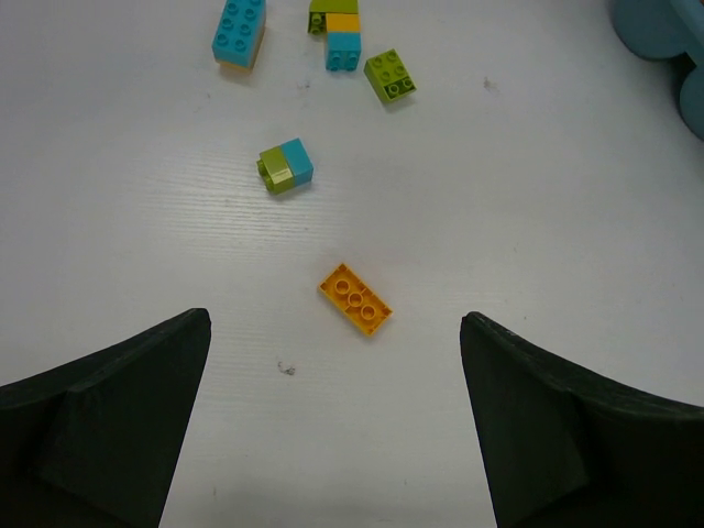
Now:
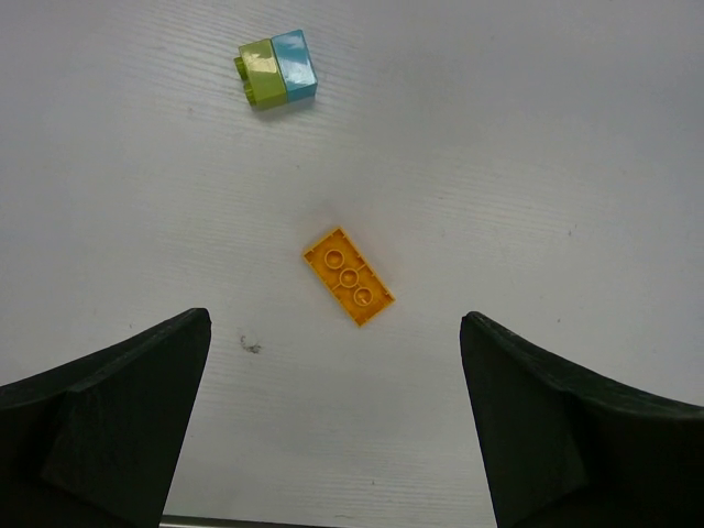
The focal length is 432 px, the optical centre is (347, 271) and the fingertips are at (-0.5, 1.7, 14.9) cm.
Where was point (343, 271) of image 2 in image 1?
[350, 294]
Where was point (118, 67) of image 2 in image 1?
[176, 180]
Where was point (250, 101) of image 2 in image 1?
[268, 189]
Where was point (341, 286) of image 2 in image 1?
[350, 306]
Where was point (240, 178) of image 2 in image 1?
[265, 242]
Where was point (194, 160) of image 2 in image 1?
[231, 233]
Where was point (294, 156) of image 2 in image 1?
[302, 222]
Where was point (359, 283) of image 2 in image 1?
[363, 302]
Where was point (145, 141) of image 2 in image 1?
[196, 225]
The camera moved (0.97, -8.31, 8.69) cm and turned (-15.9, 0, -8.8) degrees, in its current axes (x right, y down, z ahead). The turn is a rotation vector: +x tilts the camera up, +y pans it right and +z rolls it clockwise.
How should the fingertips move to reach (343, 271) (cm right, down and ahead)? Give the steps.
In image 1: (350, 294)
Lens distortion: small
Corrected for the turn = (350, 294) rotated by (15.9, 0, 8.8) degrees = (356, 173)
Parallax in y = 173 - 271 = -98 px
Pixels from centre = 173 - 271 = -98 px
Depth = (focal length * move down - pixels from centre * move ahead) / parallax = (432 * (-8.31) - (-98) * 8.69) / (-98) = (-3589.92 - (-851.62)) / (-98) = -2738.3 / (-98) = 27.9 cm
Right of the camera = (x - centre x) * depth / focal length = (343 - 347) * 27.9 / 432 = -0.3 cm
Down from the camera = (y - centre y) * depth / focal length = (271 - 271) * 27.9 / 432 = 0.0 cm
Offset = (right, down, depth) - fingertips = (-0.3, 0.0, 27.9) - (-0.5, 1.7, 14.9) = (0.2, -1.7, 13.0) cm
Is that point where the fingertips would close? no
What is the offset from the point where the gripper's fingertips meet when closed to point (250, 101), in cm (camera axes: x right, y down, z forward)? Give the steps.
In image 1: (268, 189)
Lens distortion: small
Corrected for the turn = (268, 189) rotated by (15.9, 0, 8.8) degrees = (285, 42)
Parallax in y = 42 - 101 = -59 px
Pixels from centre = 42 - 271 = -229 px
Depth = (focal length * move down - pixels from centre * move ahead) / parallax = (432 * (-8.31) - (-229) * 8.69) / (-59) = (-3589.92 - (-1990.01)) / (-59) = -1599.91 / (-59) = 27.1 cm
Right of the camera = (x - centre x) * depth / focal length = (250 - 347) * 27.1 / 432 = -6.1 cm
Down from the camera = (y - centre y) * depth / focal length = (101 - 271) * 27.1 / 432 = -10.7 cm
Offset = (right, down, depth) - fingertips = (-6.1, -10.7, 27.1) - (-0.5, 1.7, 14.9) = (-5.6, -12.4, 12.2) cm
Is that point where the fingertips would close? no
